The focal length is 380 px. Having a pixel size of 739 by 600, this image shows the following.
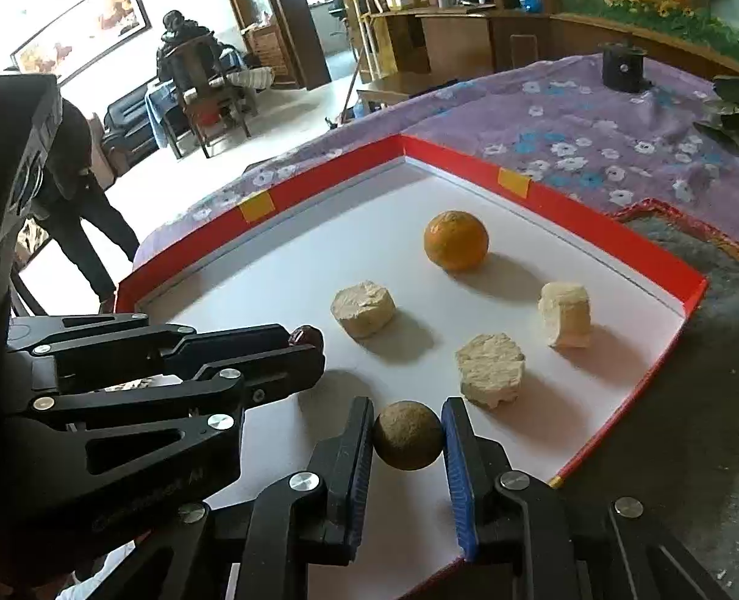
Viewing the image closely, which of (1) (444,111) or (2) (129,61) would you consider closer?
(1) (444,111)

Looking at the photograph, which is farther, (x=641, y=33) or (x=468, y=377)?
(x=641, y=33)

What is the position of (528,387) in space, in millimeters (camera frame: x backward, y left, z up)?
(-142, -65, -36)

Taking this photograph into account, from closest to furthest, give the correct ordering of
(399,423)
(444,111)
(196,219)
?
(399,423) → (196,219) → (444,111)

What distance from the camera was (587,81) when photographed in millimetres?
384

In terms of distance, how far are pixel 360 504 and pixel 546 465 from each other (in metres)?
0.08

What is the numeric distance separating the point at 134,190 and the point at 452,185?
11.501 ft

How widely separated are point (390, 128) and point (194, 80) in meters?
2.79

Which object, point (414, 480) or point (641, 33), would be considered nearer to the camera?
point (414, 480)

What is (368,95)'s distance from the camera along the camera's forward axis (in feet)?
4.73

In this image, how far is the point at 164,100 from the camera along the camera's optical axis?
8.827 feet

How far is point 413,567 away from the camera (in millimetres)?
106

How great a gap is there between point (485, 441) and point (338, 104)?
3.08 m

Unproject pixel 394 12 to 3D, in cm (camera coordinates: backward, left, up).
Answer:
(-148.1, -9.1, 144.9)

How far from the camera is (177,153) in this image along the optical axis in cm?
297.0

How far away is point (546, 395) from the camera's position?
0.451 feet

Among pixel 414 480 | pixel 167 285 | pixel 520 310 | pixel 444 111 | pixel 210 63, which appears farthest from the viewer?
pixel 210 63

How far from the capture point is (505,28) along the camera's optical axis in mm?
1106

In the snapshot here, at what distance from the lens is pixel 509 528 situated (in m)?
0.06

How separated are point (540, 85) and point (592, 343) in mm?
395

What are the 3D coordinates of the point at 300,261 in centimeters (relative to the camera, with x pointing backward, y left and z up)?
(-23.9, 4.5, 2.5)

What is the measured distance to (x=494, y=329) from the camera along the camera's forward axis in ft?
0.55
